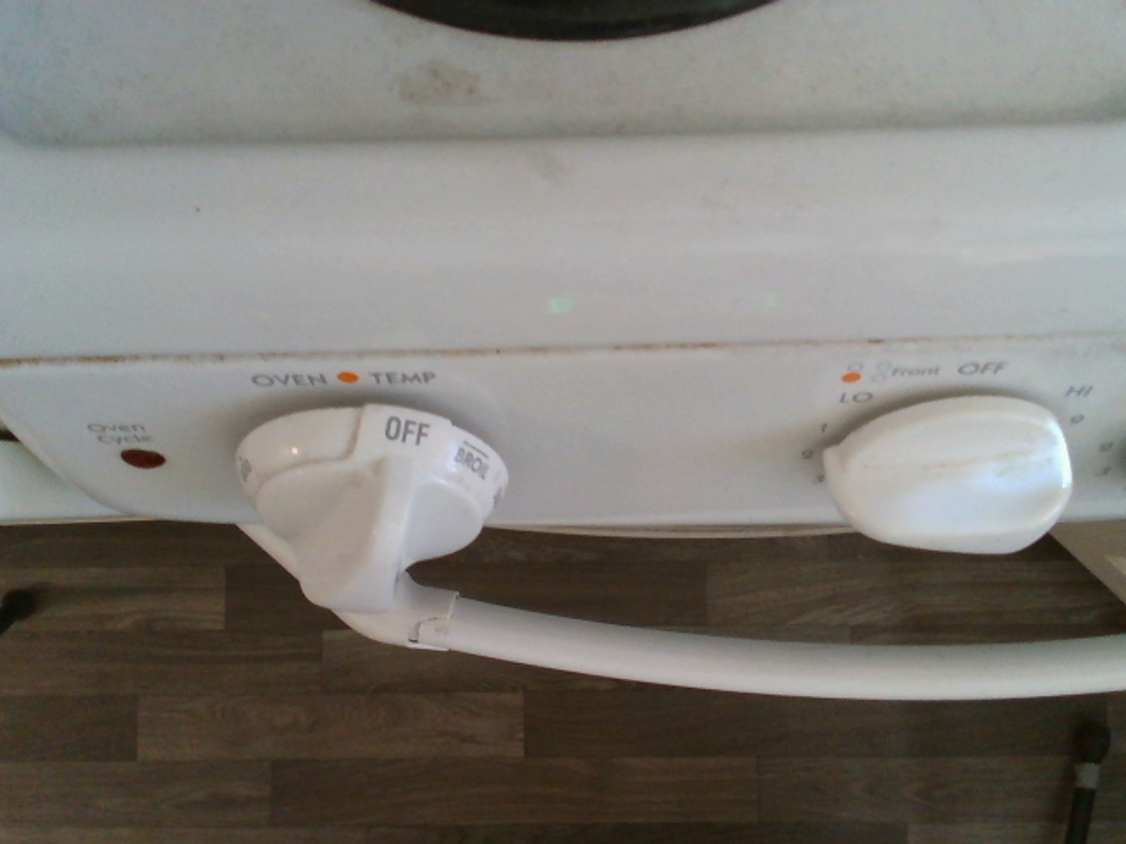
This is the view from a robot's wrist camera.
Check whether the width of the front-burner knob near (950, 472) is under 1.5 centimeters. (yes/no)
No.
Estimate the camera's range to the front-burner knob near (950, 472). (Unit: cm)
22.7
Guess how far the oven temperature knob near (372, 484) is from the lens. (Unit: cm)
21.4
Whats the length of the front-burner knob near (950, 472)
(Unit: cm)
5.1
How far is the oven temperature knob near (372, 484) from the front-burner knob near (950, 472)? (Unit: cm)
12.1
